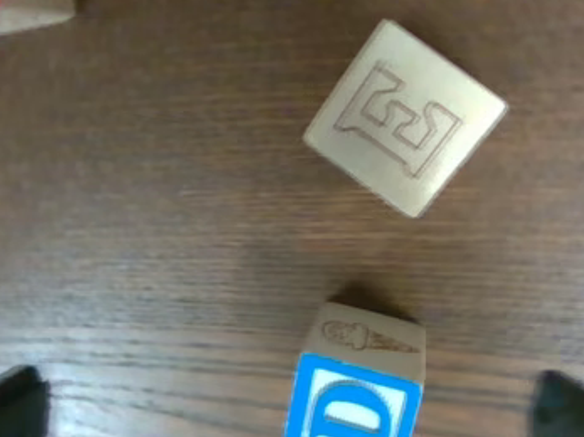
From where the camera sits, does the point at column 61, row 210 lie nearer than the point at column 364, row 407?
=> nope
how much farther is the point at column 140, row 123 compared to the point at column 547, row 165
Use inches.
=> 1 in
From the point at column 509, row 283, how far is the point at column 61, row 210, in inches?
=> 5 in
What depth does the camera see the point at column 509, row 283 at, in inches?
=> 6 in
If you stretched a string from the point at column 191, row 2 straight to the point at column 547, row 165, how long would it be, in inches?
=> 4 in
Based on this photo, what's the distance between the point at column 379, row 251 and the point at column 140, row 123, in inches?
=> 3 in
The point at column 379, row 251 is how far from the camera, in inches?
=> 6 in
